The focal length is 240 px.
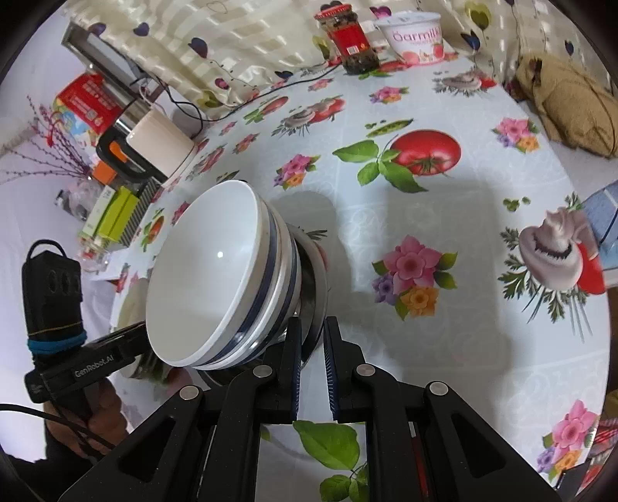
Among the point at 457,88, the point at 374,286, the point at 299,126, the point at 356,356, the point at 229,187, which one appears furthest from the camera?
the point at 299,126

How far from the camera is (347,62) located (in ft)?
0.961

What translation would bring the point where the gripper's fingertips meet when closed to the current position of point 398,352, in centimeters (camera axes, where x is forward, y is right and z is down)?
(0.1, 5.4, 1.8)

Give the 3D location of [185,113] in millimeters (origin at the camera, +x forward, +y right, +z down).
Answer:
(513, -349, -427)

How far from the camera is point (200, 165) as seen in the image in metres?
0.441

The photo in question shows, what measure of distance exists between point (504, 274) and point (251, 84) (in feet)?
2.071

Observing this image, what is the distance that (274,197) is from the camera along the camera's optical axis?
0.251 metres

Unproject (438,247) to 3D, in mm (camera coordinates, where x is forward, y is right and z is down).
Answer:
(143, 88, -10)

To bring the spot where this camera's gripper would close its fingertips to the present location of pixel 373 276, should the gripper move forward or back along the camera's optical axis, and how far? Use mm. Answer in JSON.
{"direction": "forward", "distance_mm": 30}

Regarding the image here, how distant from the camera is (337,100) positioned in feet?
0.950

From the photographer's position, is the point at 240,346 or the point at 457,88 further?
the point at 457,88

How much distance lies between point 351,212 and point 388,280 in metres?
0.069

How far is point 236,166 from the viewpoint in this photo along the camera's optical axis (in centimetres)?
33.7

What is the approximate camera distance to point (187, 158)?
0.490 metres

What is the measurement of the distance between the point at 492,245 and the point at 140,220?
72.7 cm

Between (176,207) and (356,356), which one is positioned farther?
(176,207)

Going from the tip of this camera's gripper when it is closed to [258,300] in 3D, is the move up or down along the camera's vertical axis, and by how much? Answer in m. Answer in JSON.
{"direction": "up", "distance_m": 0.021}

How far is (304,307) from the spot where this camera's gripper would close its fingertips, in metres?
0.013

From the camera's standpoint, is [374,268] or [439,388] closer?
[439,388]

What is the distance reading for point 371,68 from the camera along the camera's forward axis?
0.961ft

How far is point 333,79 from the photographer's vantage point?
341mm

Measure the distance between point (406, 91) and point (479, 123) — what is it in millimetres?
117

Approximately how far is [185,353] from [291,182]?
20.0 cm

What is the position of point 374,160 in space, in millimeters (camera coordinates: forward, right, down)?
(203, 62, -96)

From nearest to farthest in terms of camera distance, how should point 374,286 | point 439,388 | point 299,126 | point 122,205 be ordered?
point 439,388, point 374,286, point 299,126, point 122,205

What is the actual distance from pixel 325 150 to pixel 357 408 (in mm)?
251

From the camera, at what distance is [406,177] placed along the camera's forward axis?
17.8 centimetres
